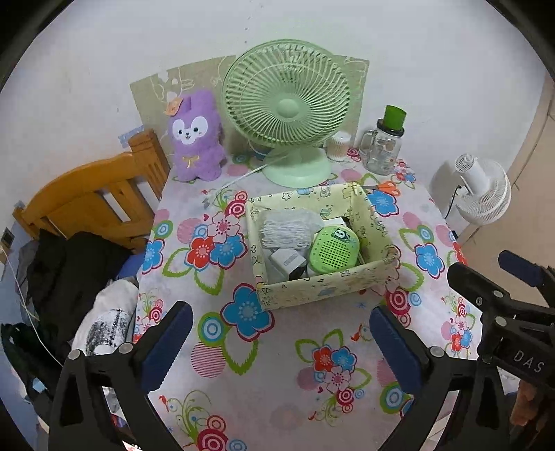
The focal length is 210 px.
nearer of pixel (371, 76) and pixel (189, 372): pixel (189, 372)
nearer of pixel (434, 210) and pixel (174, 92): pixel (174, 92)
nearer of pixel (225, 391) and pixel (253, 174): pixel (225, 391)
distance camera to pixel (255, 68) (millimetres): 226
